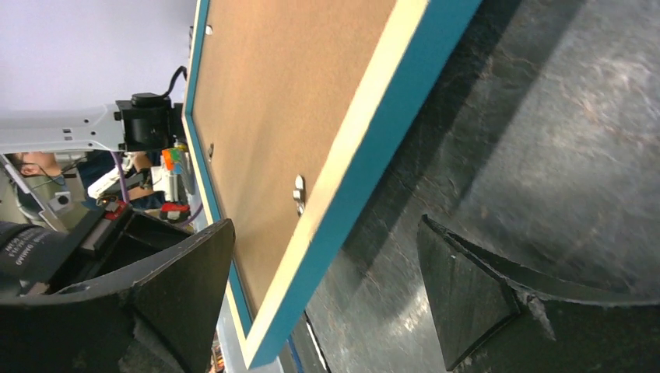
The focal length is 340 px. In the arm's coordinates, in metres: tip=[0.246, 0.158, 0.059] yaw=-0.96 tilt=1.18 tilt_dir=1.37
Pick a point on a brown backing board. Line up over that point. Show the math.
Brown backing board: pixel (287, 50)
Where the gripper would land: (328, 224)
Offset right in the picture ≈ -0.081 m
Offset up in the picture ≈ 0.093 m
Picture right, in the arm's axes = (cos(yaw), sin(yaw)) = (cos(-0.96), sin(-0.96)) = (0.574, -0.819)
Picture up, in the arm's axes = (-sin(yaw), cos(yaw)) = (0.819, 0.574)
Move = offset right · picture right + offset up · picture up = -0.081 · (0.574, -0.819) + 0.093 · (0.819, 0.574) = (0.030, 0.120) m
Goal = tip + move = (0.246, 0.158) + (0.030, 0.120) = (0.276, 0.278) m
Distance to move = √(0.030² + 0.120²) = 0.124 m
Already lined up (within 0.02 m)? 0.124 ≥ 0.02, so no
